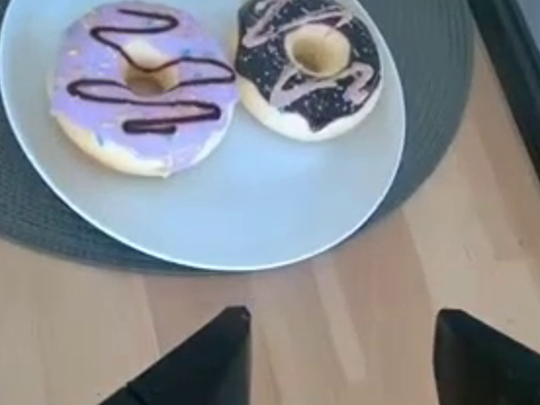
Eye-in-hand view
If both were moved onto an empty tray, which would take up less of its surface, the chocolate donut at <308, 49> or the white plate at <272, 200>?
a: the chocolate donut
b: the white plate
a
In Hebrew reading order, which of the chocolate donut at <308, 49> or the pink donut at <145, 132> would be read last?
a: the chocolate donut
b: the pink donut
b
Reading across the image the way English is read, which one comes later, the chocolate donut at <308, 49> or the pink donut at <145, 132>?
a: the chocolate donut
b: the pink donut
a
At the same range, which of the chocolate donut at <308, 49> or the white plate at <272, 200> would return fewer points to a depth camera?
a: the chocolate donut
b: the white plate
a
